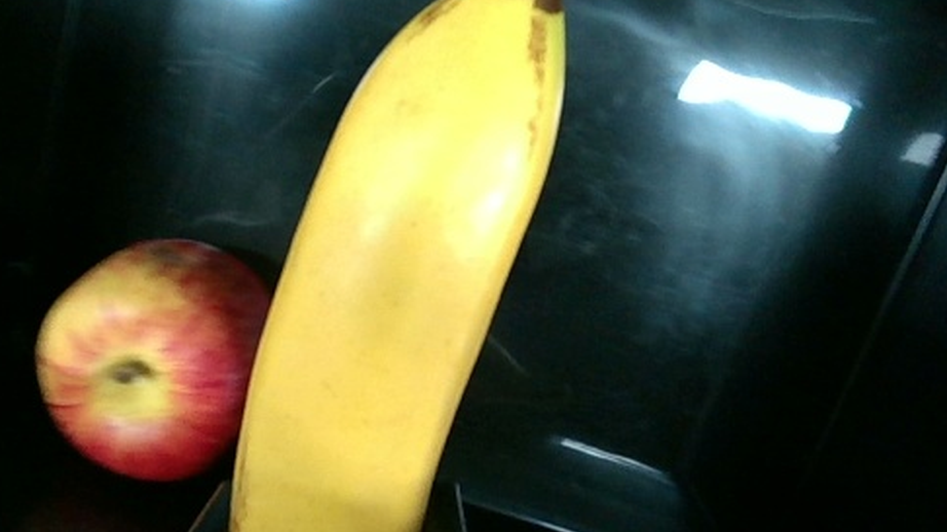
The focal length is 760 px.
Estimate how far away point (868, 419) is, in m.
0.247
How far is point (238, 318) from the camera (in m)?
0.228
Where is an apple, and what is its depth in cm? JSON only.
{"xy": [151, 359], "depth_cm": 21.8}
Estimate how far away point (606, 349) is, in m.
0.262
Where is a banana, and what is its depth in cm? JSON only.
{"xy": [396, 371], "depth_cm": 11.6}
